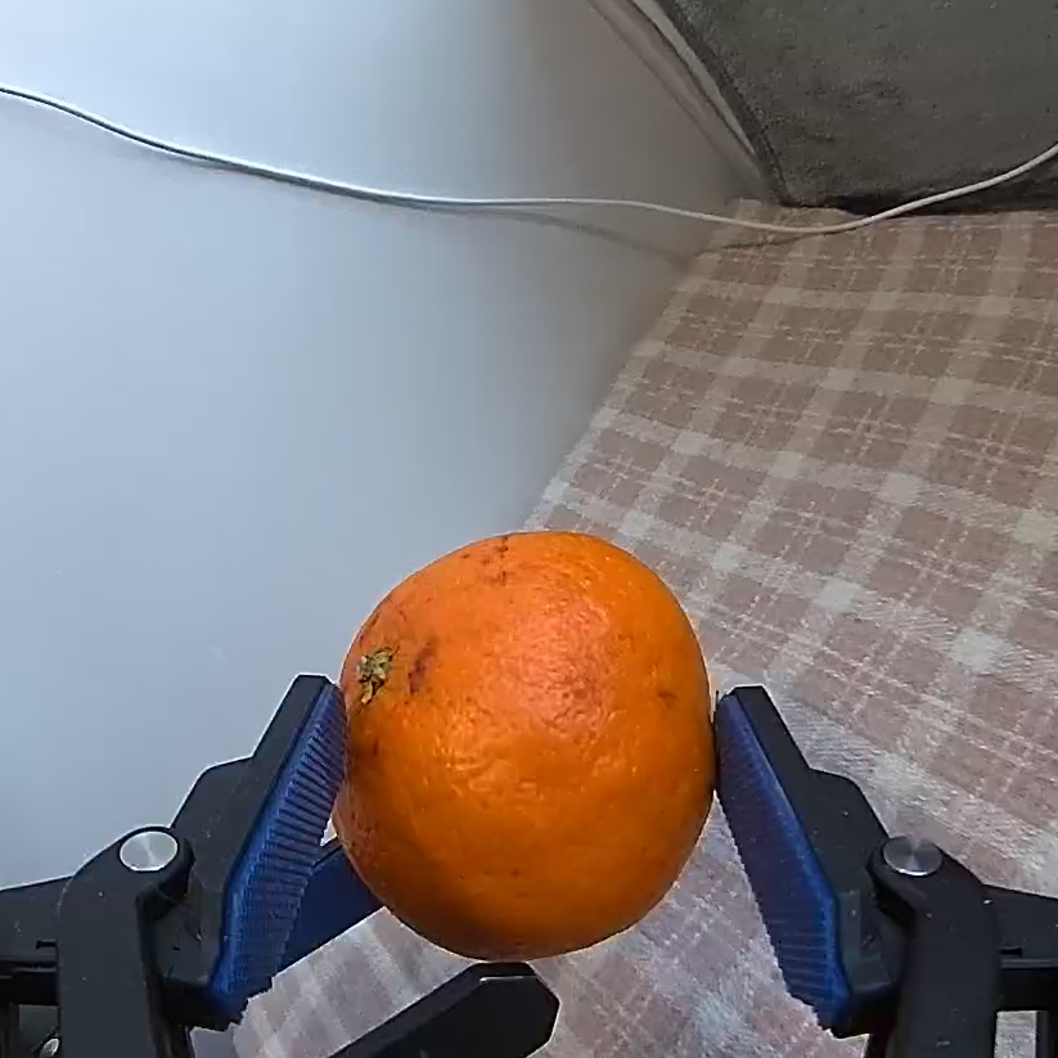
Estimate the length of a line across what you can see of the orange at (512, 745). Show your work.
Physical span ≈ 5.4 cm
Opposite edges: (346, 745), (712, 745)
Span in the image = 712 - 346 = 366 px
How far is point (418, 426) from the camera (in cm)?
32.3
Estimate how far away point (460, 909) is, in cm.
10.1
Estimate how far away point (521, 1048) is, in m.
0.097
